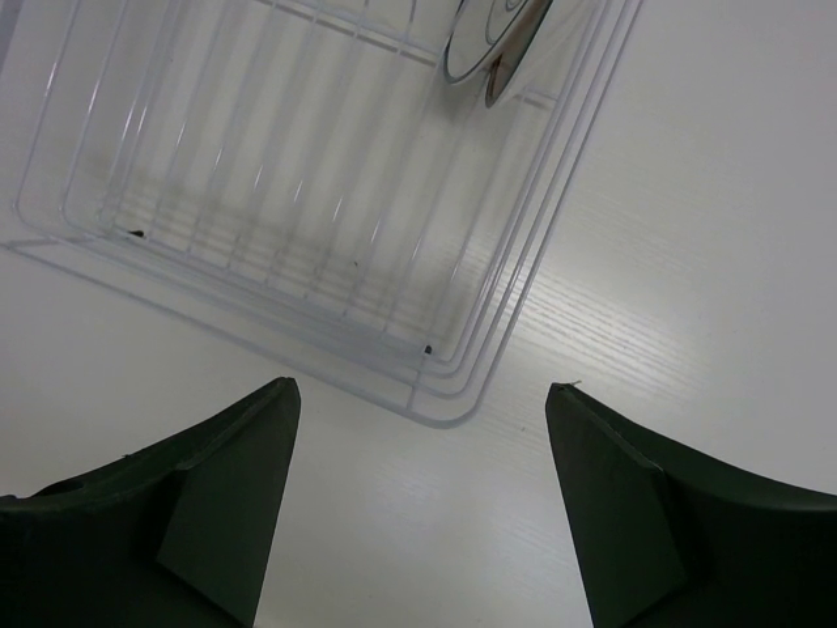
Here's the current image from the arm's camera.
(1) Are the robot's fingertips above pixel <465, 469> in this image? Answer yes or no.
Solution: yes
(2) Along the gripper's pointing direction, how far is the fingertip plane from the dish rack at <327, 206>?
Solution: 22.9 centimeters
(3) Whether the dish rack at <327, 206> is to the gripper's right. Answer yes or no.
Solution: no
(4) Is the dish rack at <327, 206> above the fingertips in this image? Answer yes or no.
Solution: yes
